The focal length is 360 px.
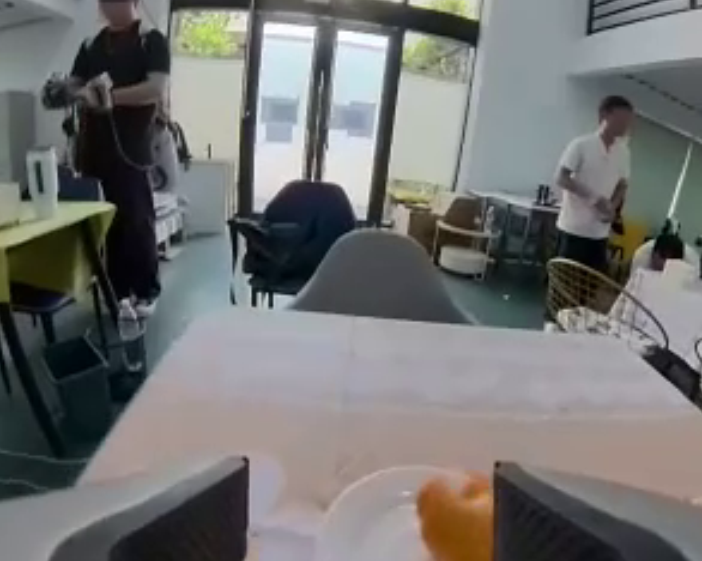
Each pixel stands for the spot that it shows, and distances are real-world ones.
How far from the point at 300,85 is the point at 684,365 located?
4157 millimetres

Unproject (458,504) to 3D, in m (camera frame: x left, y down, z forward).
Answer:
(-0.060, 0.128, 0.180)

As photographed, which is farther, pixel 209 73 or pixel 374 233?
pixel 209 73

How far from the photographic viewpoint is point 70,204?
1233 millimetres

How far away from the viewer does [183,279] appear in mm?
2677

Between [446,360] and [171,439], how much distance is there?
1.065 feet

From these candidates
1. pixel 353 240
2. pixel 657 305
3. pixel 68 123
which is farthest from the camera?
pixel 68 123

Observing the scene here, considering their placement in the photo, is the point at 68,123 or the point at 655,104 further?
the point at 655,104

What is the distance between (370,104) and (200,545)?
172.69 inches

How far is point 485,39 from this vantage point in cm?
353.2

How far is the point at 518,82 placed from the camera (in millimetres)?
3685

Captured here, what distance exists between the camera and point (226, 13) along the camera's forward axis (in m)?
3.409

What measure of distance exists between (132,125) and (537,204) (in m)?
3.032

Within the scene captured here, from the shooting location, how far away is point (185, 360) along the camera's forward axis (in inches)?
15.33

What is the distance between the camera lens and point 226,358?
40.2 centimetres

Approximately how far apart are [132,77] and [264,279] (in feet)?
4.031

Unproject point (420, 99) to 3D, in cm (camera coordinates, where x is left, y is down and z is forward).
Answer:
(-79.7, -213.3, 396.3)

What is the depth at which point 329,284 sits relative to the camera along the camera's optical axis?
920 millimetres

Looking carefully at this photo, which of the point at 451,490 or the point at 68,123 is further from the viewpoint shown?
the point at 68,123

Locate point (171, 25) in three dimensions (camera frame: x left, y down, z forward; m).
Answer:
(2.026, -2.847, 3.377)

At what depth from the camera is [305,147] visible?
4.024 metres

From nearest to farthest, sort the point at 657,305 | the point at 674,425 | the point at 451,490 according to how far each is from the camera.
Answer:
the point at 451,490 < the point at 674,425 < the point at 657,305

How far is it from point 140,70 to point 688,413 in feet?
7.375
